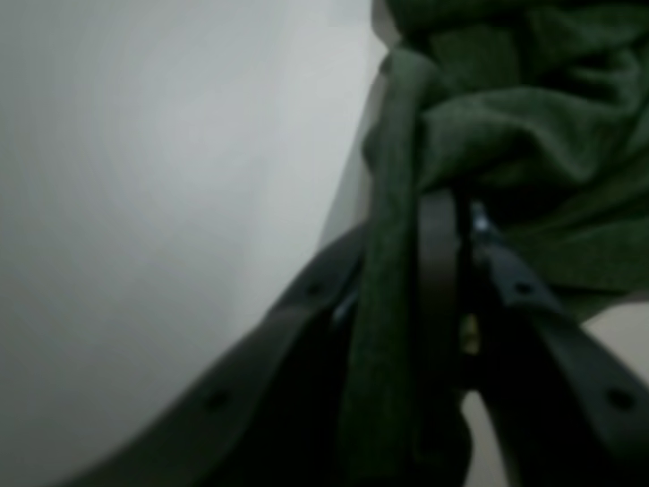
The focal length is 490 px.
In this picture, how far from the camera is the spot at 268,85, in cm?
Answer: 17.0 cm
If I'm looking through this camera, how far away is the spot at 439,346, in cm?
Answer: 9.3 cm
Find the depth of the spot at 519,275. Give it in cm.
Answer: 8.4 cm
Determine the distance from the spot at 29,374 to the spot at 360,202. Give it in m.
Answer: 0.118 m
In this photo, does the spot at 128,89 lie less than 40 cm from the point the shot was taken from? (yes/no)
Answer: yes
